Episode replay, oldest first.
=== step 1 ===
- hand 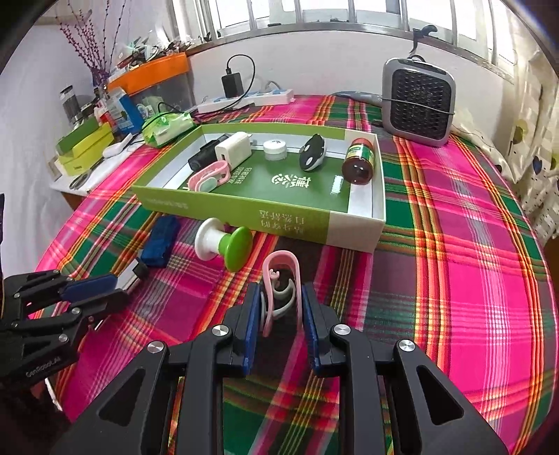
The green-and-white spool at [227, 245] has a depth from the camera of 13.6cm.
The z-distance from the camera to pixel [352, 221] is 13.4cm.
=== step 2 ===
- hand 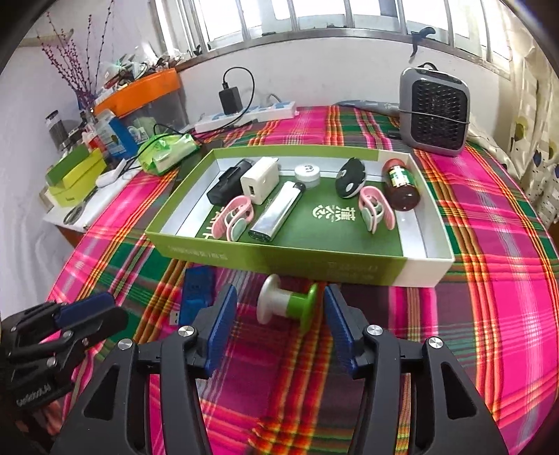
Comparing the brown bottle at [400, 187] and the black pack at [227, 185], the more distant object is the black pack.
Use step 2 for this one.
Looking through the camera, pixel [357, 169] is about 18.9cm away.
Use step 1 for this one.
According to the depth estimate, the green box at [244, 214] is 16.3cm from the camera.
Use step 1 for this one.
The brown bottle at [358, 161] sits 18.5cm from the camera.
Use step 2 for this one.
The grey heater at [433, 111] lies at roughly 20.6cm from the camera.
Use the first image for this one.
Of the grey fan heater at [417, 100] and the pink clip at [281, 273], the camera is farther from the grey fan heater.
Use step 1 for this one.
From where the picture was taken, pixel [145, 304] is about 14.5cm away.
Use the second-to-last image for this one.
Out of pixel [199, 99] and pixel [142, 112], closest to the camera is pixel [142, 112].
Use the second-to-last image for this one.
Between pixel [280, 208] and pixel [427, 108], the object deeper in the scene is pixel [427, 108].
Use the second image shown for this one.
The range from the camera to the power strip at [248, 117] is 43.9cm.
